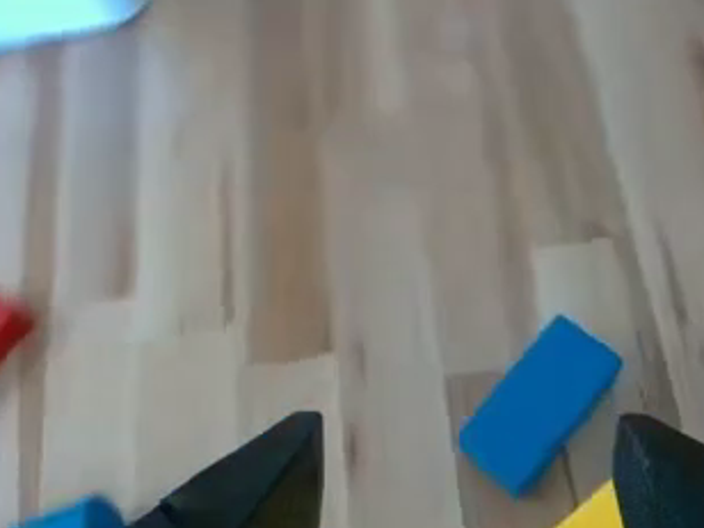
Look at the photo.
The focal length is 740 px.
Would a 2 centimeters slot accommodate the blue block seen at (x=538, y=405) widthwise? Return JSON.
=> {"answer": false}
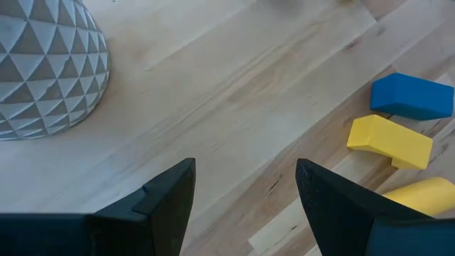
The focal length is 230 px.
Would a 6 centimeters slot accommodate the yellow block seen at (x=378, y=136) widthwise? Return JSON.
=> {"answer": true}
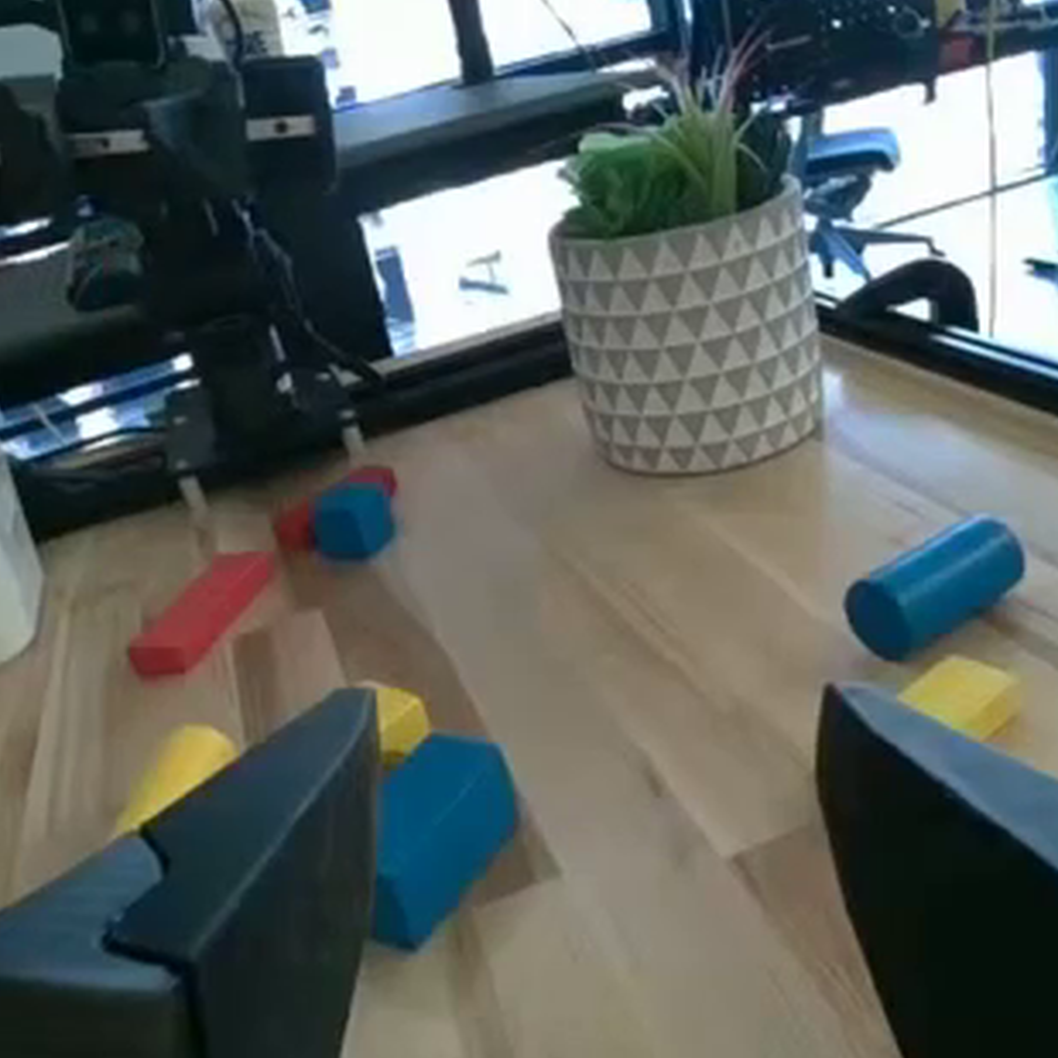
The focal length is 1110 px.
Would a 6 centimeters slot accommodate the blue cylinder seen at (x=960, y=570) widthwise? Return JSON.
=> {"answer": true}
